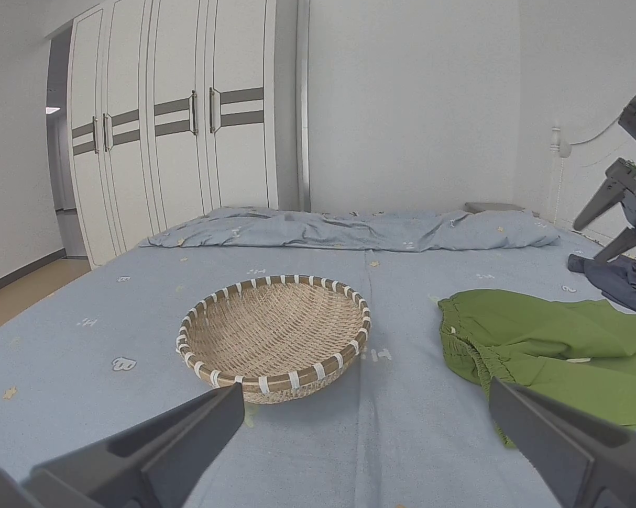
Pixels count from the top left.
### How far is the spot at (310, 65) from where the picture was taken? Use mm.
1639 millimetres

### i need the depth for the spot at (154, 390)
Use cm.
34.3 centimetres

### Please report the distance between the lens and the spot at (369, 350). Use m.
0.405 metres

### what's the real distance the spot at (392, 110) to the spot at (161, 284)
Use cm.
169.3 centimetres

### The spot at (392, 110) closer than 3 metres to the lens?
yes

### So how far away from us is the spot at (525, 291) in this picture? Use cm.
52.2 centimetres

